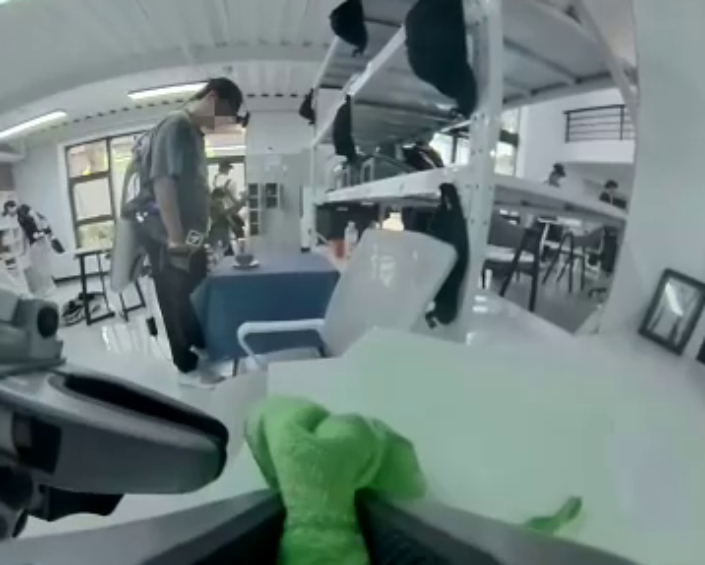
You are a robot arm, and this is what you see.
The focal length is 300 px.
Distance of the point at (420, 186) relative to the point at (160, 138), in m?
Approximately 1.14 meters.
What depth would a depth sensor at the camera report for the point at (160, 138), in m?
Approximately 1.11 meters.
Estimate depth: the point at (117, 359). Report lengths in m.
Approximately 1.74 meters.
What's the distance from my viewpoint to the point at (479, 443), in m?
Approximately 0.23 meters.
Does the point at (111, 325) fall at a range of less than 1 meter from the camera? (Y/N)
N.
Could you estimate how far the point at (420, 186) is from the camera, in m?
Approximately 0.68 meters.
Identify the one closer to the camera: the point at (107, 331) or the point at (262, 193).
The point at (107, 331).
